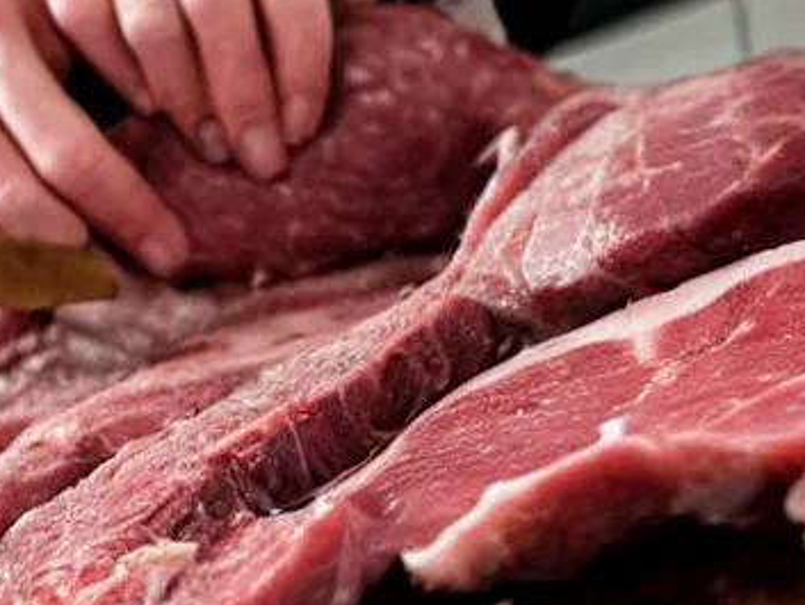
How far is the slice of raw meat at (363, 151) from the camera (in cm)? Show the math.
Edge pixels: (186, 268), (577, 83)
Real span ≈ 12.9 cm
Apparent span = √((577 − 186)² + (268 − 83)²) = 433 px
Focal length ≈ 1970 px
Depth = focal length × real span ÷ apparent span = 1970 × 12.9 ÷ 433 = 58.7 cm
